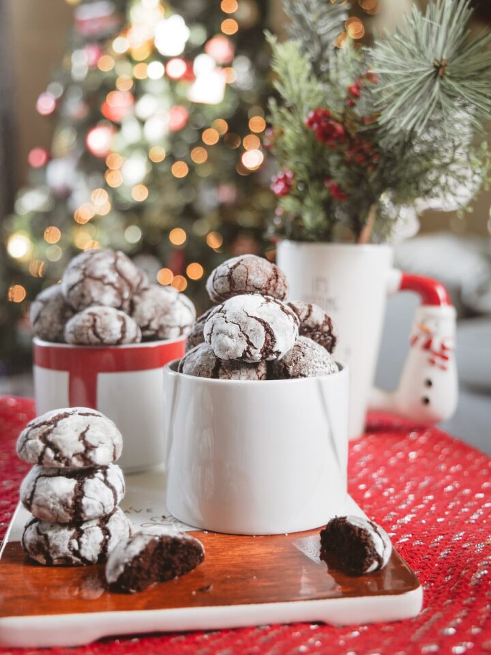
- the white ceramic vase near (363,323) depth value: 60 centimetres
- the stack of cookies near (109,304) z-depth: 52 centimetres
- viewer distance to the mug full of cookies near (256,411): 43 centimetres
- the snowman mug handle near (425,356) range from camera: 62 centimetres
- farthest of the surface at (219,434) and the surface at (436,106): the surface at (436,106)
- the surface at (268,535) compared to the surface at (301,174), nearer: the surface at (268,535)
